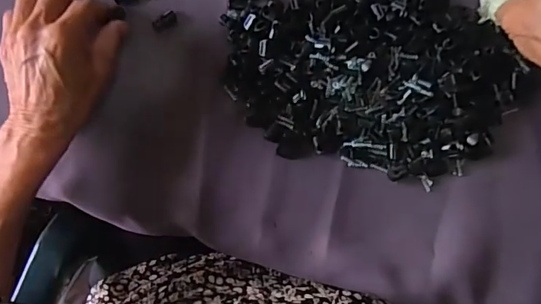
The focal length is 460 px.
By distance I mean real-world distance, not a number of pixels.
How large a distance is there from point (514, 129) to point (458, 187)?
0.219 feet

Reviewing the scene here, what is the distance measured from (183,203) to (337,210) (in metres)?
0.125

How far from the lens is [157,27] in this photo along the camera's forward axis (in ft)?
1.252

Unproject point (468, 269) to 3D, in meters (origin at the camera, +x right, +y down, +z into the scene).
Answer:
(0.154, 0.093, 0.382)

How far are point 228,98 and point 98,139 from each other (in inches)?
4.44

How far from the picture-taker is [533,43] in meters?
0.344

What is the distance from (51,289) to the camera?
369mm

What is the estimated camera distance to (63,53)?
30.8cm

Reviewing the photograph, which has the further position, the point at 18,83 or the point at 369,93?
the point at 369,93

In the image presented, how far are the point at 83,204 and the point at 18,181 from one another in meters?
0.074

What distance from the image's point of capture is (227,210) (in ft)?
1.216

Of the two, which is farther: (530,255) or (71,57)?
(530,255)

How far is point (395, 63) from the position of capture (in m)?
0.386

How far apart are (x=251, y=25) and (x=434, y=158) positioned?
0.597 feet

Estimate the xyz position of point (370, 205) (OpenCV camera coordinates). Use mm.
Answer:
(80, 44, 385)

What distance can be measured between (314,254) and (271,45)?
0.171m

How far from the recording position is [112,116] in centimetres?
37.2

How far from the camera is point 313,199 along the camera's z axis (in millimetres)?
381

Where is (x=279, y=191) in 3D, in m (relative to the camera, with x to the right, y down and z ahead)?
(0.005, 0.032, 0.380)

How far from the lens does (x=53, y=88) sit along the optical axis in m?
0.310
